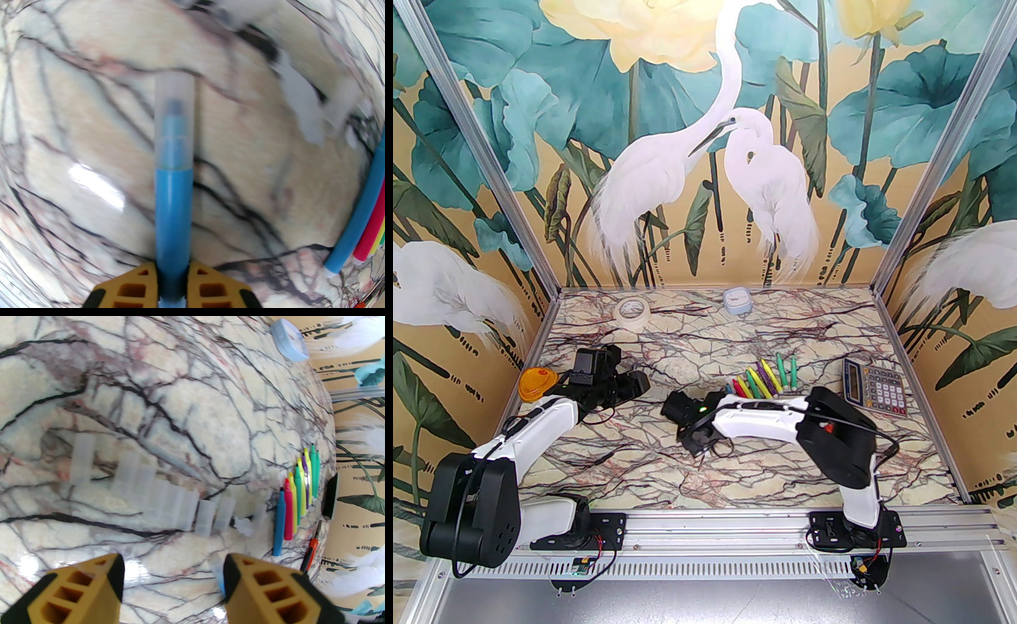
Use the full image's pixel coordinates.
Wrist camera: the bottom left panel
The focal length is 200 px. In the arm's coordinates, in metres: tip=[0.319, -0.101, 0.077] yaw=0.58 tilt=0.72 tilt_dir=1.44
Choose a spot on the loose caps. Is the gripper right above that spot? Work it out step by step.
Loose caps: at (168, 502)
Spot straight below the gripper: (120, 525)
Error right in the image ~ 0.045 m
Error up in the image ~ 0.015 m
Image right, in the arm's axes = (cos(yaw), sin(yaw)) = (cos(0.58), sin(0.58)) = (0.836, 0.548)
Image up, in the arm's axes = (-sin(yaw), cos(yaw)) = (-0.548, 0.836)
Move = error right * image right + error up * image up = 0.045 * (0.836, 0.548) + 0.015 * (-0.548, 0.836) = (0.029, 0.037) m
Target = tip + move = (0.319, -0.101) + (0.029, 0.037) = (0.348, -0.064) m
Length of the move = sqrt(0.029**2 + 0.037**2) = 0.047 m
Lined up (within 0.02 m)? 0.047 >= 0.02, so no
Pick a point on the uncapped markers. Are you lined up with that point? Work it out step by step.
Uncapped markers: at (295, 496)
Spot straight below the gripper: (120, 525)
Error right in the image ~ 0.284 m
Error up in the image ~ -0.001 m
Image right, in the arm's axes = (cos(yaw), sin(yaw)) = (cos(0.58), sin(0.58)) = (0.836, 0.548)
Image up, in the arm's axes = (-sin(yaw), cos(yaw)) = (-0.548, 0.836)
Move = error right * image right + error up * image up = 0.284 * (0.836, 0.548) + (-0.001) * (-0.548, 0.836) = (0.238, 0.155) m
Target = tip + move = (0.319, -0.101) + (0.238, 0.155) = (0.557, 0.054) m
Length of the move = sqrt(0.238**2 + 0.155**2) = 0.284 m
Lined up (within 0.02 m)? 0.284 >= 0.02, so no
